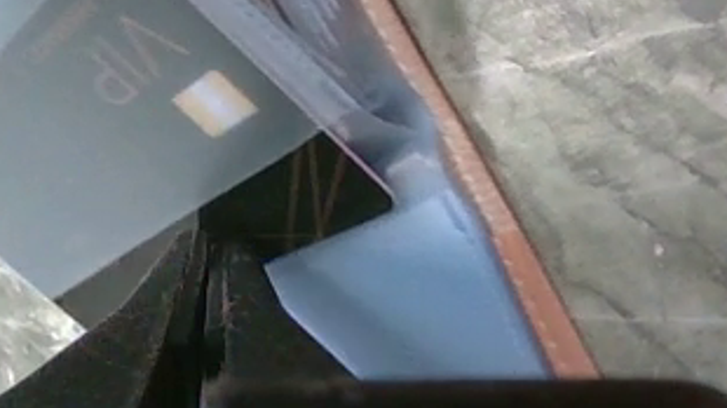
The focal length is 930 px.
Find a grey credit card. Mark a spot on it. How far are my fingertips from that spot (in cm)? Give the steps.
Where the fingertips would meet: at (230, 243), depth ≈ 14.9 cm
Grey credit card: at (120, 111), depth ≈ 14.0 cm
Ahead = object depth - fingertip depth = 14.0 - 14.9 = -0.9 cm
Right of the fingertips ≈ -1.6 cm
Down from the fingertips ≈ -2.1 cm
Distance = √(ahead² + right² + down²) = √((-0.9)² + (-1.6)² + (-2.1)²) = 2.8 cm
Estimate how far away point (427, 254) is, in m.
0.130
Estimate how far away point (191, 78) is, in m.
0.131
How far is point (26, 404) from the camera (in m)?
0.080
